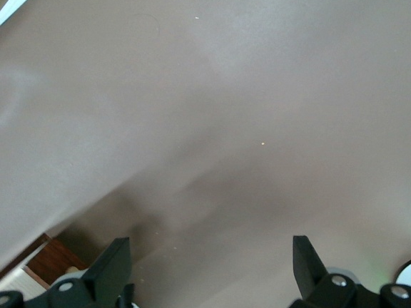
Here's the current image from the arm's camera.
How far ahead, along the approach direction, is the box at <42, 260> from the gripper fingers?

27.1 cm in the pointing direction.

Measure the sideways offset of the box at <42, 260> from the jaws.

I'd say 29.4 cm left.

